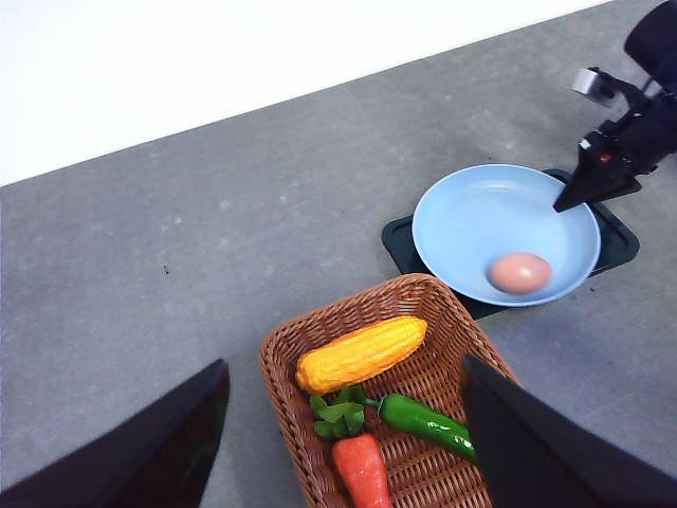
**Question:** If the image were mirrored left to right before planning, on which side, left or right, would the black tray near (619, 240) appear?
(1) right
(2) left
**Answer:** (2) left

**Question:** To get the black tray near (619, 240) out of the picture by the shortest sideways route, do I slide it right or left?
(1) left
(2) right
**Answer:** (2) right

